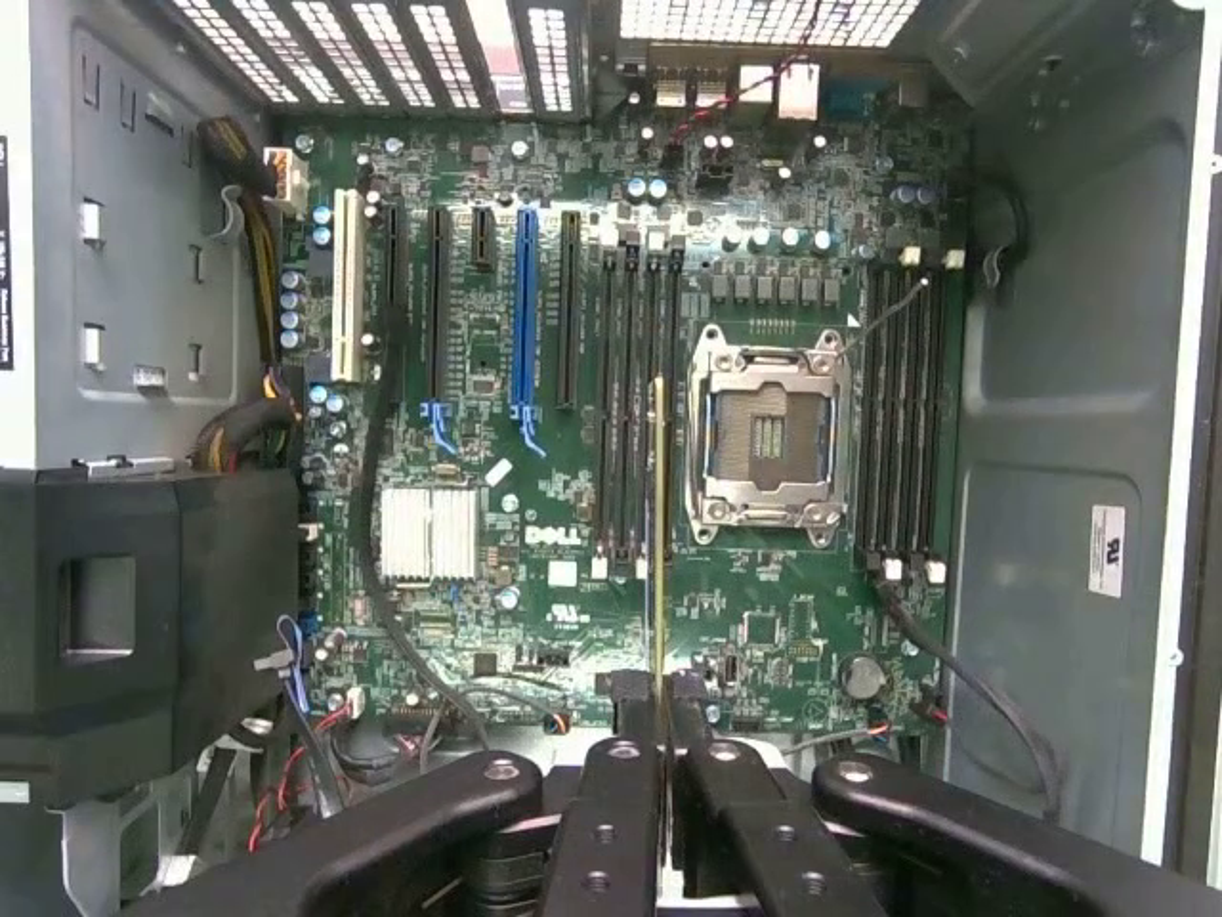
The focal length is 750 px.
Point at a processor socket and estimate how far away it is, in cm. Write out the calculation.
Location: (766, 405)
Endpoints: (765, 526), (770, 348)
Size in pixels = √((770 − 765)² + (526 − 348)²) = 178 px
True size ≈ 8.4 cm
Depth = focal length × true size / size in pixels = 750 × 8.4 / 178 = 35.4 cm
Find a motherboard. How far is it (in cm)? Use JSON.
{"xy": [621, 272], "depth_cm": 35.3}
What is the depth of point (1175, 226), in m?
0.23
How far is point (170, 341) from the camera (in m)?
0.28
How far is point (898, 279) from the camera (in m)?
0.35
